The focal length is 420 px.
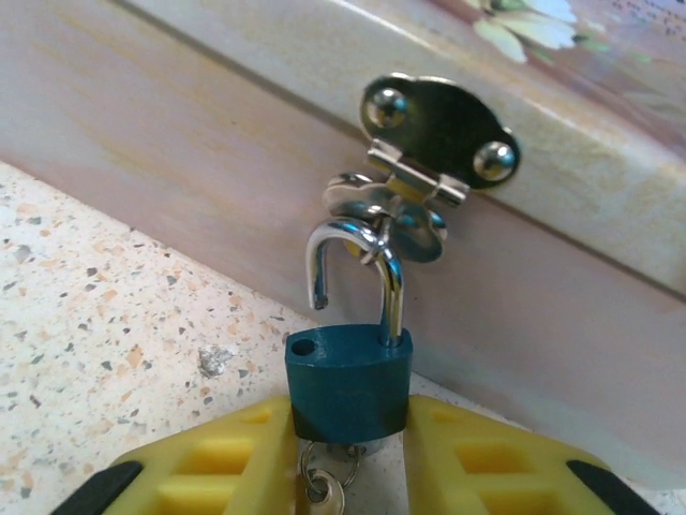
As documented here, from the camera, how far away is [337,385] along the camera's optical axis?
8.1cm

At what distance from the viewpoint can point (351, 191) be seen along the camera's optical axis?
70mm

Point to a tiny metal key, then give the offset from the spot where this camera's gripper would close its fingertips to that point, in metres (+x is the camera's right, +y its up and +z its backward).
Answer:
[325,495], offset (-0.006, -0.020, -0.004)

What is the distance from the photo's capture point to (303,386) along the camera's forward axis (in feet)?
0.269

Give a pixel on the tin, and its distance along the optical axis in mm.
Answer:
(193, 129), 79 mm

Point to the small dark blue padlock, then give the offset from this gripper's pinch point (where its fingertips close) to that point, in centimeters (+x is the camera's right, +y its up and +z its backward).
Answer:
[345, 381], offset (-0.1, 1.2, 1.3)

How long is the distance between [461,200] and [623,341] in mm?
47

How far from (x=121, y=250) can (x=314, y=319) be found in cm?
5.7

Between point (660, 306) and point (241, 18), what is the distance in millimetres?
80

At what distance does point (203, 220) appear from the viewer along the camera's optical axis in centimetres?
10.2

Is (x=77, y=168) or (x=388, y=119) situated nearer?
(x=388, y=119)

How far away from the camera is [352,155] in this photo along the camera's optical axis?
0.227 ft

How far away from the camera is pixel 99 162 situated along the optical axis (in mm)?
101

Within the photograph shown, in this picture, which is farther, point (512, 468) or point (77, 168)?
point (77, 168)

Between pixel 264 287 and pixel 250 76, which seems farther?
pixel 264 287

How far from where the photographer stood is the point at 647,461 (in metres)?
0.110

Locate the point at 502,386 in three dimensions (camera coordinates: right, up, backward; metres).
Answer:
(0.041, -0.032, -0.109)

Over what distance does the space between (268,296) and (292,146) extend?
0.188ft

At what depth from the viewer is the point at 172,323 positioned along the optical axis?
109 mm

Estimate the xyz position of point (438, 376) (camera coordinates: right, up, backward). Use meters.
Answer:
(0.026, -0.032, -0.117)

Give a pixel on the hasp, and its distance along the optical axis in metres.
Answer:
[434, 133], 0.059 metres
